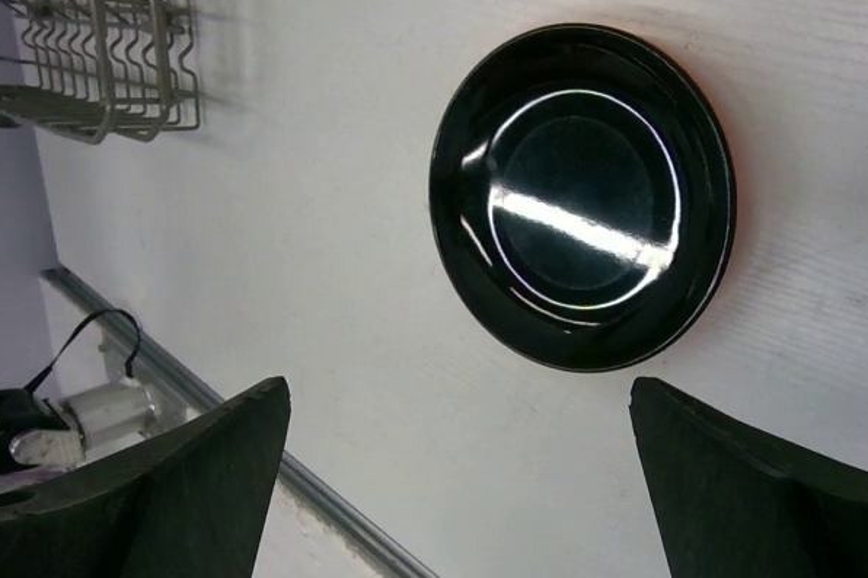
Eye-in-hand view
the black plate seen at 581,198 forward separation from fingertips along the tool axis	5 inches
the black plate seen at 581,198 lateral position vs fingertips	Right: 2 inches
